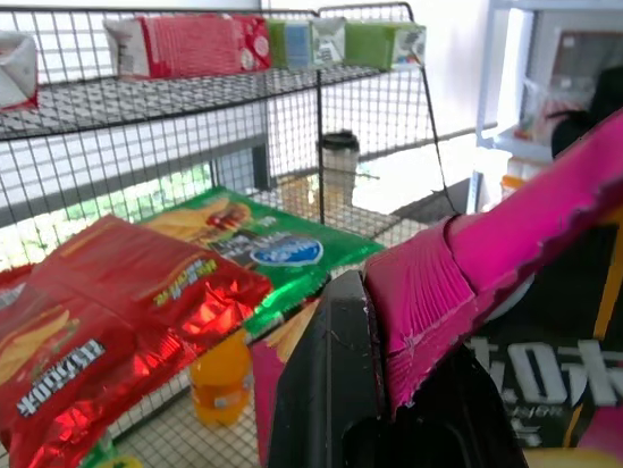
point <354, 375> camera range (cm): 6.1
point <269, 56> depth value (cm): 39.3
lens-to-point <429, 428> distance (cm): 5.9
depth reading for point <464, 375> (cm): 6.6
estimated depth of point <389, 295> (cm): 7.5
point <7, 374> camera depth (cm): 22.4
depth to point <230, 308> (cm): 24.6
